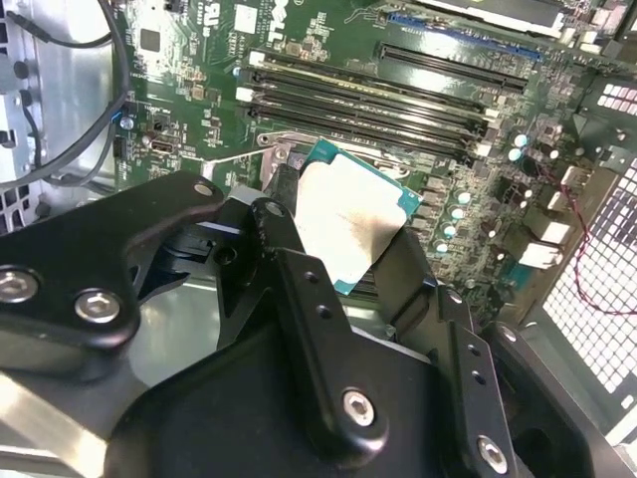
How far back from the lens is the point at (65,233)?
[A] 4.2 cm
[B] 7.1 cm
[B] 7.1 cm
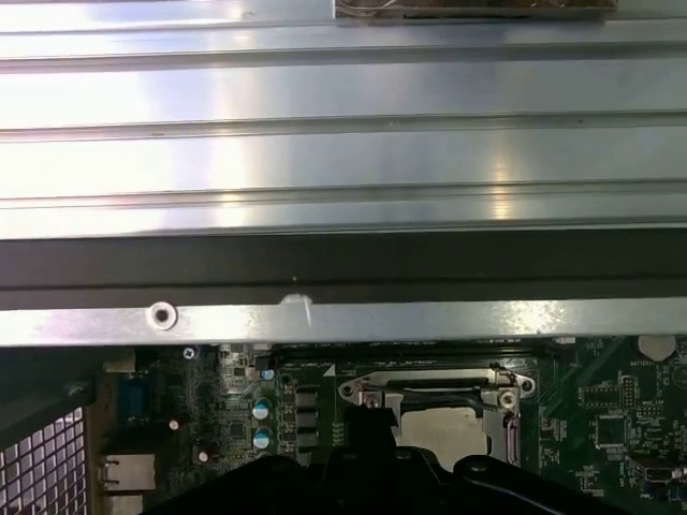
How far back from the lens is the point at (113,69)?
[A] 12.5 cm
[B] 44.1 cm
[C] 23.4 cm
[C] 23.4 cm
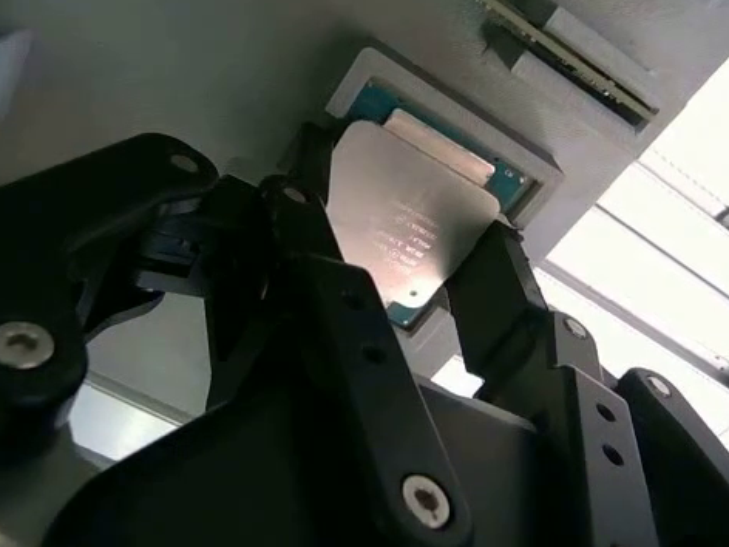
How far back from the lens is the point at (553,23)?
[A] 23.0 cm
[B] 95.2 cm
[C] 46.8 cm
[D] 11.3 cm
[D] 11.3 cm
